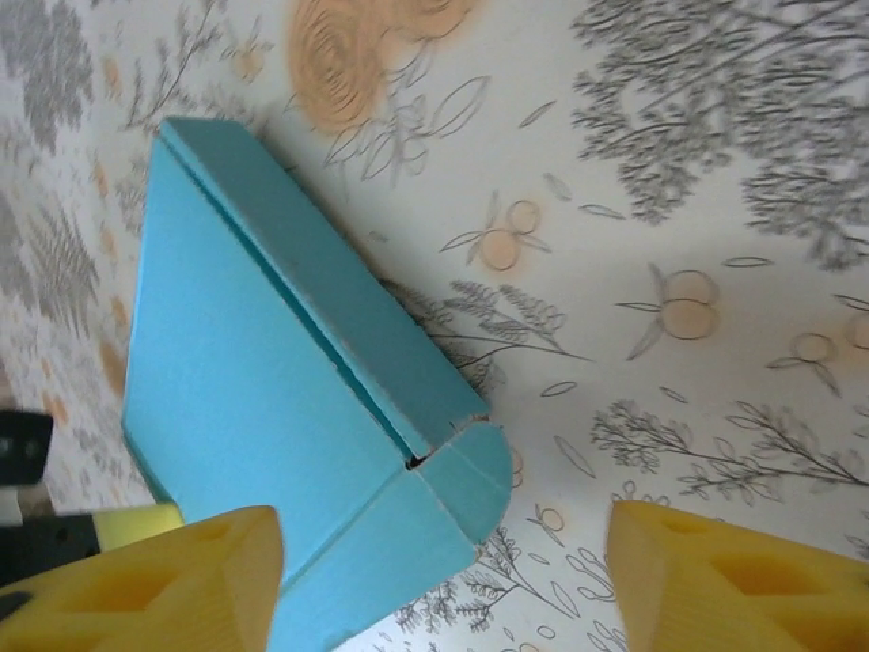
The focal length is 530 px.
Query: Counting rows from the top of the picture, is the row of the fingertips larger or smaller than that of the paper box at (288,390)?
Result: larger
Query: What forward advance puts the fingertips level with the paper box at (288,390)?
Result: 63mm
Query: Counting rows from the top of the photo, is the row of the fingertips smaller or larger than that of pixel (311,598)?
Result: smaller
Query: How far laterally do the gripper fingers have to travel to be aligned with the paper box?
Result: left by 44mm
